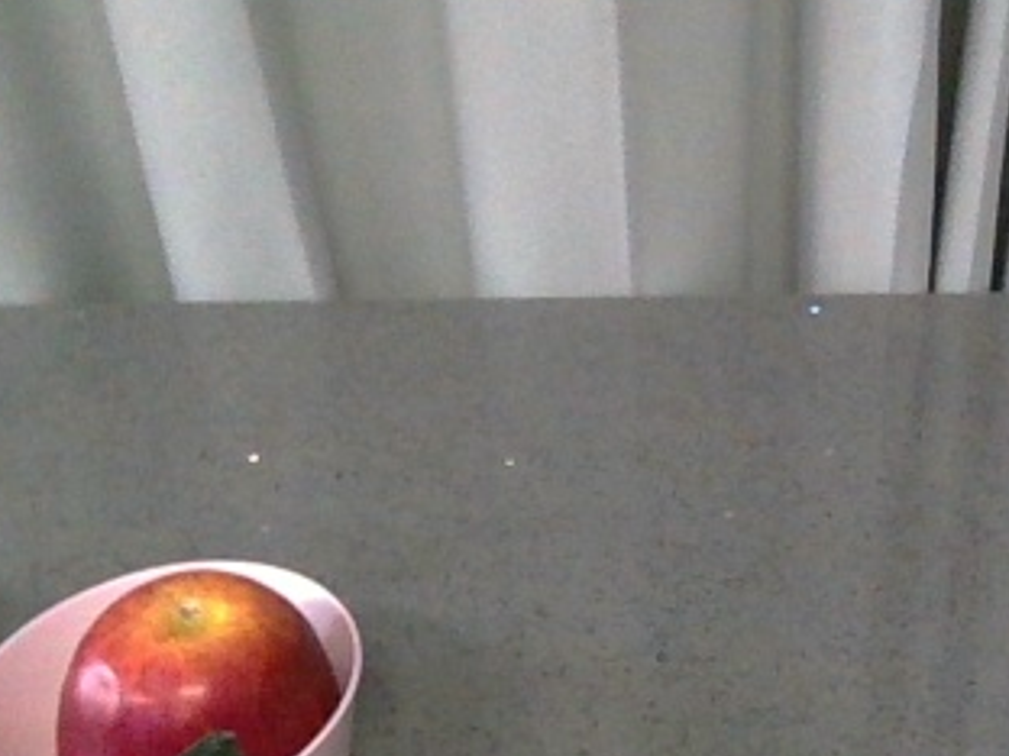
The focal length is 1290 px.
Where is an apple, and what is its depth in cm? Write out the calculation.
Position in the image: (198, 654)
Endpoints: (61, 708), (324, 655)
Size in pixels = sqrt((324 - 61)**2 + (708 - 655)**2) = 268 px
True size ~ 7.4 cm
Distance from the camera = focal length * true size / size in pixels = 1290 * 7.4 / 268 = 35.6 cm
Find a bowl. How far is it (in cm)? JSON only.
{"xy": [4, 725], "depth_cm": 39.7}
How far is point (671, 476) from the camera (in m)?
0.58
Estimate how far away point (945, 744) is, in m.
0.43
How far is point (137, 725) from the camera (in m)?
0.35
